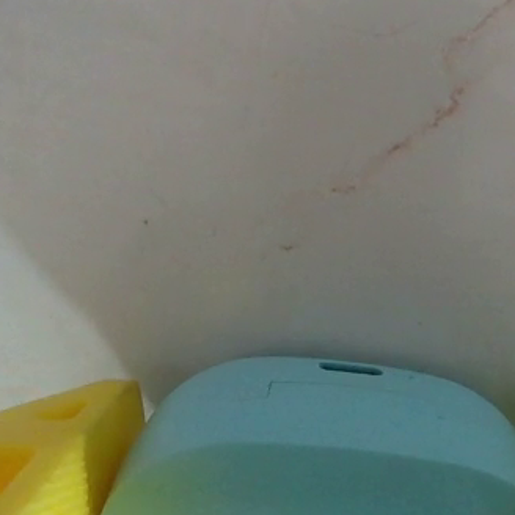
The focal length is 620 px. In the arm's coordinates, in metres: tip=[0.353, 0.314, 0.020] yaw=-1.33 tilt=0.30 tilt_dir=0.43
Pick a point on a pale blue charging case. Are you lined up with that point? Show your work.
Pale blue charging case: at (330, 476)
Spot straight below the gripper: (335, 413)
Gap right in the picture: about 0.000 m
Gap up in the picture: about 0.006 m, after correcting for the viewing angle (in raw pixels, the point is below the landing spot)
Picture right, in the arm's axes = (cos(yaw), sin(yaw)) = (cos(-1.33), sin(-1.33)) = (0.238, -0.971)
Picture up, in the arm's axes = (-sin(yaw), cos(yaw)) = (0.971, 0.238)
Move = gap right * picture right + gap up * picture up = 0.000 * (0.238, -0.971) + 0.006 * (0.971, 0.238) = (0.006, 0.001) m
New position = tip + move = (0.353, 0.314) + (0.006, 0.001) = (0.359, 0.315) m
Distance to move = sqrt(0.006^2 + 0.001^2) = 0.006 m
Lined up (within 0.02 m)? 0.006 < 0.02, so yes
